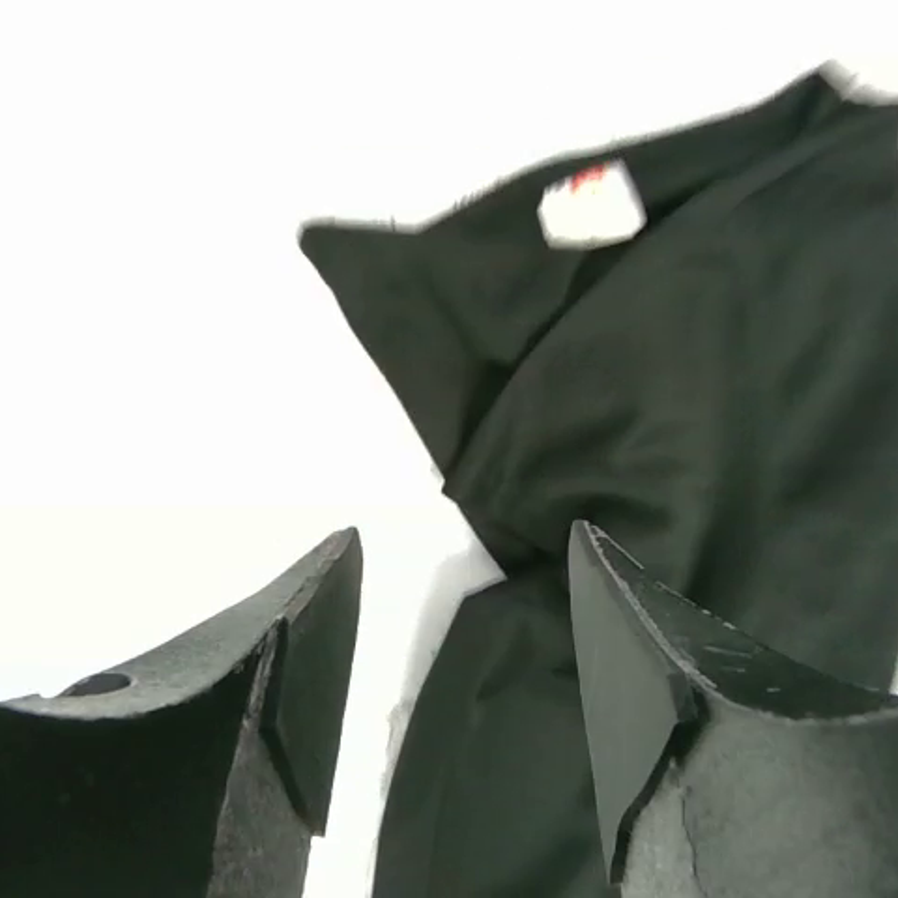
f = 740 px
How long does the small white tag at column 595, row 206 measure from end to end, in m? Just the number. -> 0.039
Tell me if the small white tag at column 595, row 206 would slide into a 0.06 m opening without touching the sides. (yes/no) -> Yes
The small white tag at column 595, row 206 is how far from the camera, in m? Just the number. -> 0.275
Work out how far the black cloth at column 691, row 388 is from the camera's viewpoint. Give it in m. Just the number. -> 0.269
